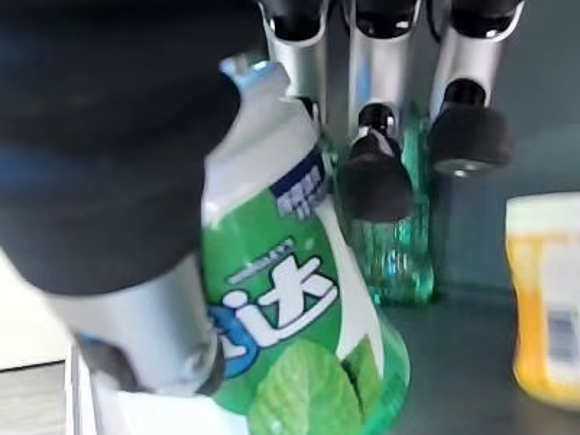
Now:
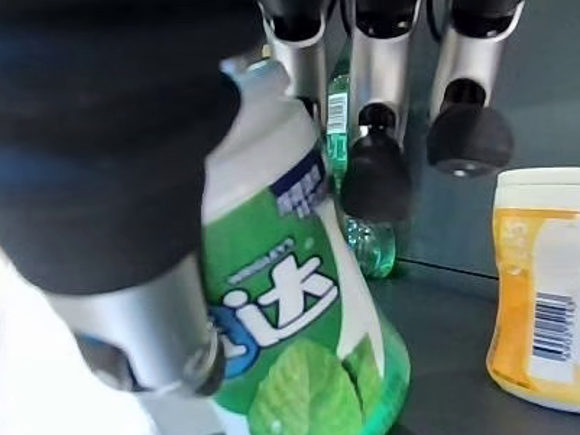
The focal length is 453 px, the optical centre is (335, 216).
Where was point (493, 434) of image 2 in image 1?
[513, 429]
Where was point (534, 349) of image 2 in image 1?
[549, 355]
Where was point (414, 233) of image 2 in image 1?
[449, 257]
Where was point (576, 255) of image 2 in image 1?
[575, 270]
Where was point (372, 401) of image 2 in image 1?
moved
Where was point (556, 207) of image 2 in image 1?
[553, 231]
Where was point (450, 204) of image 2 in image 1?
[479, 229]
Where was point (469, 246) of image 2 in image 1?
[500, 268]
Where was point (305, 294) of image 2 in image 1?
moved
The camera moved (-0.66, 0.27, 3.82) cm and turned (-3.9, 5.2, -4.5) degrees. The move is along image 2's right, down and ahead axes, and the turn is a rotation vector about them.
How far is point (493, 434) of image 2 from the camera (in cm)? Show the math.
Same point in image 1: (513, 429)
Lens distortion: small
Without the rotation = (513, 429) rotated by (3.9, -5.2, 4.5) degrees = (448, 398)
Disparity in x = 448 - 493 = -45 px
Pixels from centre = 448 - 335 = 113 px
Depth = (focal length × move right - pixels from centre × move ahead) / disparity = (453 × (-0.66) - 113 × 3.82) / (-45) = (-298.98 - 431.66) / (-45) = -730.64 / (-45) = 16.2 cm
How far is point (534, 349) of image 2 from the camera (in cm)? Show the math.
Same point in image 1: (549, 355)
Lens distortion: small
Without the rotation = (549, 355) rotated by (3.9, -5.2, 4.5) degrees = (488, 331)
Disparity in x = 488 - 534 = -46 px
Pixels from centre = 488 - 335 = 153 px
Depth = (focal length × move right - pixels from centre × move ahead) / disparity = (453 × (-0.66) - 153 × 3.82) / (-46) = (-298.98 - 584.46) / (-46) = -883.44 / (-46) = 19.2 cm
